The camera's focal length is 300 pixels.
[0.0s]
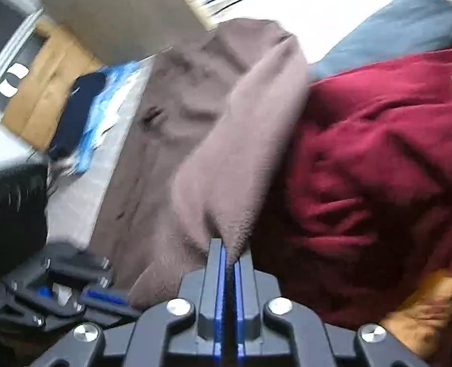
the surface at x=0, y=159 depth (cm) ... 80.6
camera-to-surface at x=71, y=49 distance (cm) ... 84.2
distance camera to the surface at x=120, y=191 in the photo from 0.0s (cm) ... 47.8
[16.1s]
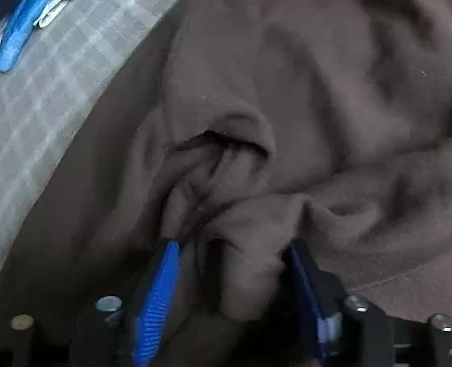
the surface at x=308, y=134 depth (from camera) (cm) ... 13.4
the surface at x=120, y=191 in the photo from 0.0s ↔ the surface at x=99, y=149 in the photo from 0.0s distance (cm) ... 26.2
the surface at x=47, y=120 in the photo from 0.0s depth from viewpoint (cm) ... 86.8
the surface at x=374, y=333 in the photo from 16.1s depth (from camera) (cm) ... 6.5
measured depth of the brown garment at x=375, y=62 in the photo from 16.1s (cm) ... 13.1
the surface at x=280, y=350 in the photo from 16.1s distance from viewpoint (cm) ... 10.7
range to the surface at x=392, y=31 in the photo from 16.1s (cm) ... 12.7
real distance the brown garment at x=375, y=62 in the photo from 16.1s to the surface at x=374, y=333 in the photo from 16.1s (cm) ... 12.6
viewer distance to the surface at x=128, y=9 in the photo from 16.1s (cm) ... 22.5
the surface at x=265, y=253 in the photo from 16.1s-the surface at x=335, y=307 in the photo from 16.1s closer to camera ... surface at x=335, y=307 in the photo from 16.1s
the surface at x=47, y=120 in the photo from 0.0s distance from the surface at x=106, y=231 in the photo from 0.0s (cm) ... 63.8
